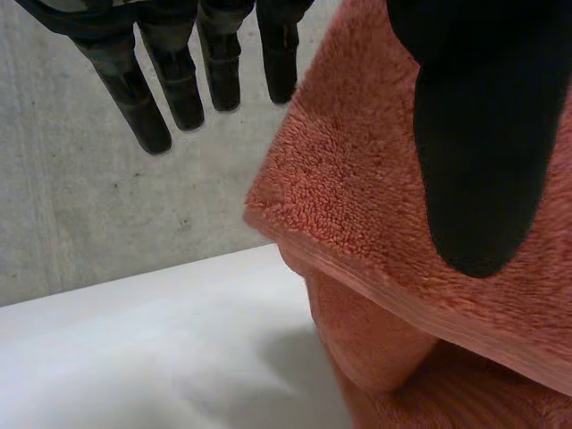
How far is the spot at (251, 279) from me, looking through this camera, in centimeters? 49.5 cm
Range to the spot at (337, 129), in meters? 0.197 m
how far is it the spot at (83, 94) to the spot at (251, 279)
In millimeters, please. 379 mm
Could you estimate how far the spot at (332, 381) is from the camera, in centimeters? 23.5 cm
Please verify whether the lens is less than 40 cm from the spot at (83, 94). no
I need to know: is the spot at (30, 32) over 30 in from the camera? no
